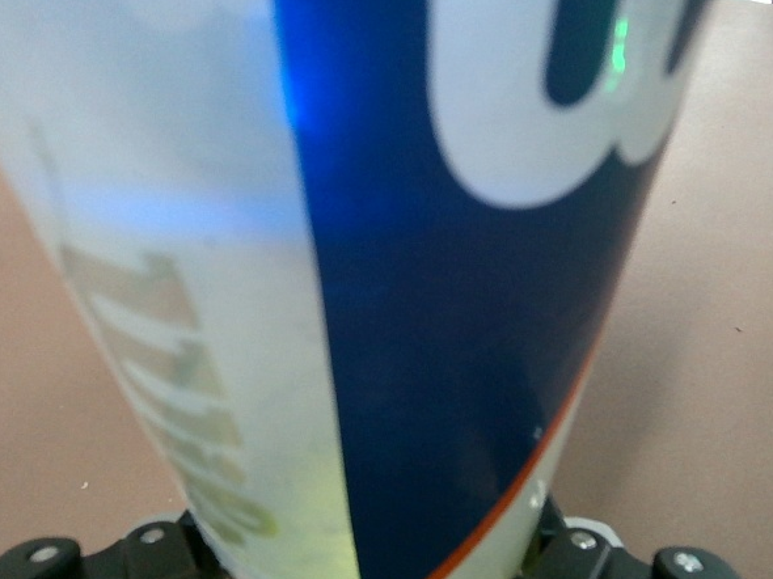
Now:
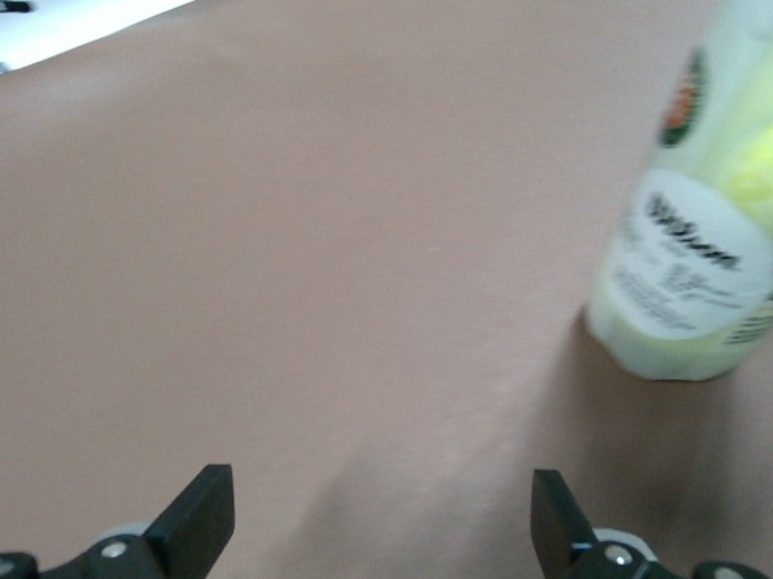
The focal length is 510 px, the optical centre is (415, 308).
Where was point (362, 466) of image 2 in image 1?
out of view
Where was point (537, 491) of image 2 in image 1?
on the gripper
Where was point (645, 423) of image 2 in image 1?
out of view
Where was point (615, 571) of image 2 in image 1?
on the gripper
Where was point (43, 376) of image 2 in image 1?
out of view
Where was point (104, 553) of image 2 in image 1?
on the gripper
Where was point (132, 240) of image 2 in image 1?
out of view
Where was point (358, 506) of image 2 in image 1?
out of view
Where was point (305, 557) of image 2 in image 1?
out of view
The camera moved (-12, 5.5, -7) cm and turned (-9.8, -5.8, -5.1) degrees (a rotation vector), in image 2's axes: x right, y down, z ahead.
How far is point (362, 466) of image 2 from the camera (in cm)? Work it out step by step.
Same point in image 1: out of view, so can't triangulate
Depth ≈ 20.6 cm
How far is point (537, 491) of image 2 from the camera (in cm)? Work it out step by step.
Same point in image 1: it moves with the camera, so can't triangulate
Depth ≈ 14.2 cm
